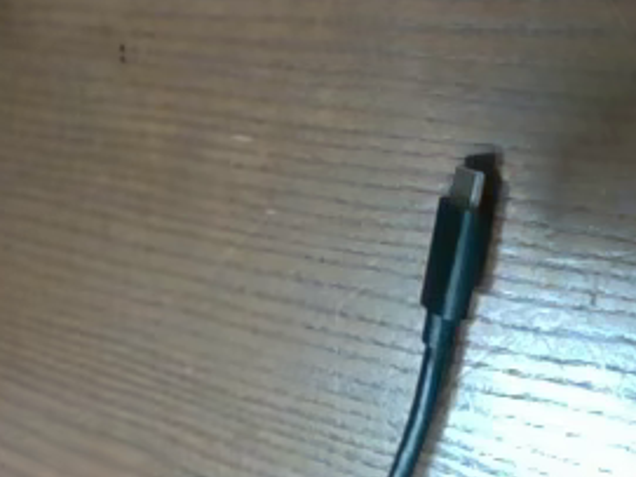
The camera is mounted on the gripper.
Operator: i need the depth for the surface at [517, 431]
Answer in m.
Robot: It's about 0.151 meters away.
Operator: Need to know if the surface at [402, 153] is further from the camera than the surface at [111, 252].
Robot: nope
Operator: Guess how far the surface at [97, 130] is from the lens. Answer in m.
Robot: It's about 0.197 meters away.
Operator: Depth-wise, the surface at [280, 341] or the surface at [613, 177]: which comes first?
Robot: The surface at [613, 177], by the look of it.
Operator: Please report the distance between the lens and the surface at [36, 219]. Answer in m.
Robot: The camera is 0.214 meters from the surface at [36, 219].
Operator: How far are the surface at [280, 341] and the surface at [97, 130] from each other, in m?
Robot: ~0.069 meters
